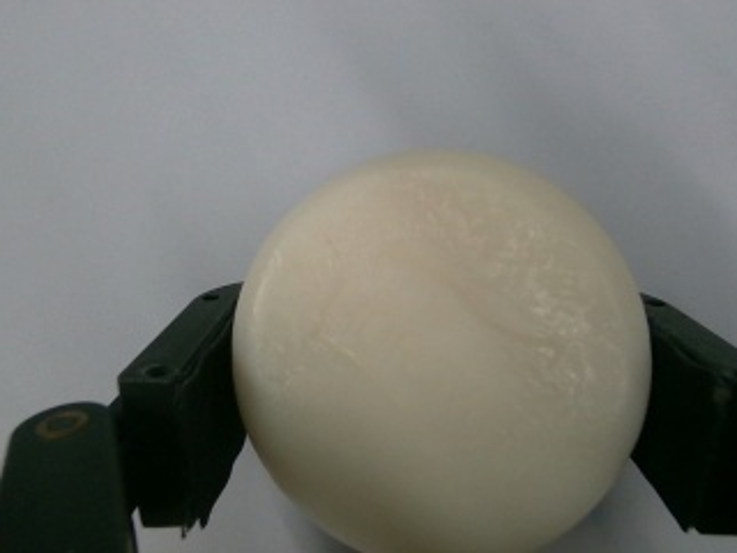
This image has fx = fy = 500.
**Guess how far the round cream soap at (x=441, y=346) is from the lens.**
About 7.2 cm.

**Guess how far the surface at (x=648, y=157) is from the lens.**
About 11.8 cm.

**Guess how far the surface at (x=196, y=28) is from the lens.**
About 13.2 cm.

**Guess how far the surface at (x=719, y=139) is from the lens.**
About 11.7 cm.

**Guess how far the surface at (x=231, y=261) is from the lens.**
About 12.6 cm.

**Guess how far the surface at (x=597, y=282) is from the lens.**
About 7.3 cm.

